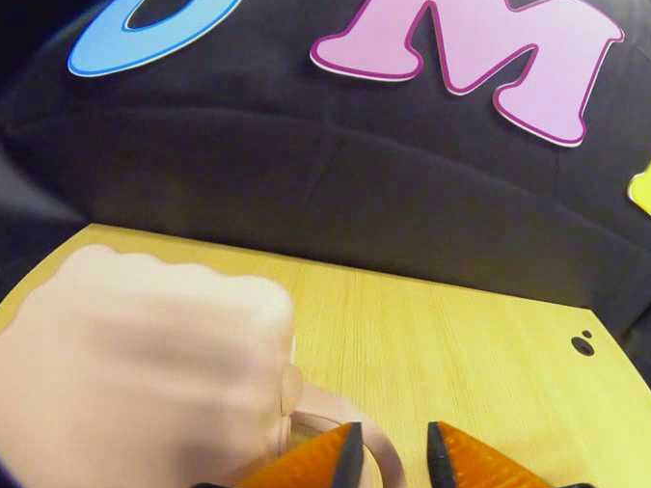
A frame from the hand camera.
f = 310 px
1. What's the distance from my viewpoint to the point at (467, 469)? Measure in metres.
I'd estimate 0.069 meters.
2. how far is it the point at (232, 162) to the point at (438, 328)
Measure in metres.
Estimated: 0.384 meters.
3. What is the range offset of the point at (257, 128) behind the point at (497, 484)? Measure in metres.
Roughly 0.284 meters.
